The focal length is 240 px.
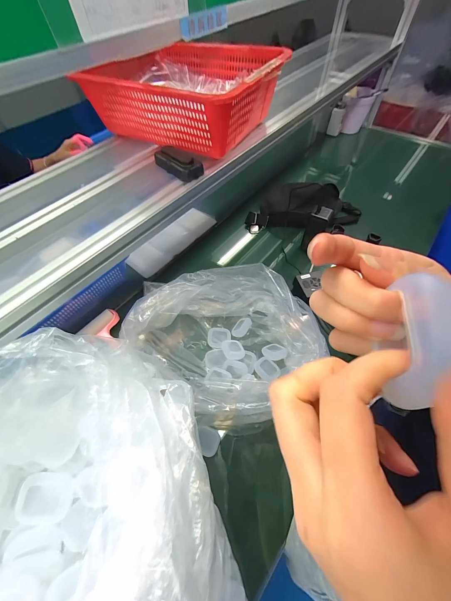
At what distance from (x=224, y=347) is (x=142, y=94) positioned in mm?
513

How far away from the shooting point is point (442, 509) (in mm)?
79

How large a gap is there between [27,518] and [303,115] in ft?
2.996

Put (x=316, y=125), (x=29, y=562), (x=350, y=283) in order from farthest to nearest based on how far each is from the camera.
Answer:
(x=316, y=125) → (x=29, y=562) → (x=350, y=283)

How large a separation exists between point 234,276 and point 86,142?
0.779 meters

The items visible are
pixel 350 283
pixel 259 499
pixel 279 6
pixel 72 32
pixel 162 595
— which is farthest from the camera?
pixel 259 499

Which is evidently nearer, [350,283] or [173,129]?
[350,283]

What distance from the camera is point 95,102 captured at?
50.4 cm

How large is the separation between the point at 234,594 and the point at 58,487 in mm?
286

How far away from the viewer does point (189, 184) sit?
1.508ft

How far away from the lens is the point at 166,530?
0.676ft

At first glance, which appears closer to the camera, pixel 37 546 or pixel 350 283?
pixel 350 283

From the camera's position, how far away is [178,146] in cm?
50.6

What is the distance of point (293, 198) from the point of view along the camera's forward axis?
0.849 meters

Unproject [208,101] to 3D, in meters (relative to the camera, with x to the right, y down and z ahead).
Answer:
(-0.026, -0.311, 0.378)

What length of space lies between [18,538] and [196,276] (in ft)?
1.549

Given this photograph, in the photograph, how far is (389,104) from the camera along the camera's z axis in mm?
2060

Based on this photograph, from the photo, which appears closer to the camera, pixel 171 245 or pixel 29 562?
pixel 29 562

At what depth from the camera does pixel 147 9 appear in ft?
1.214

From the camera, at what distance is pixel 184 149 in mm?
505

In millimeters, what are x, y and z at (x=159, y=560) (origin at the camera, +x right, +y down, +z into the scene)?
(-52, 207, 193)

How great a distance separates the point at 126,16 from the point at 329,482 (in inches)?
22.87

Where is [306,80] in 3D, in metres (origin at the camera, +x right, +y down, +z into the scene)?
(0.260, -0.704, 0.776)
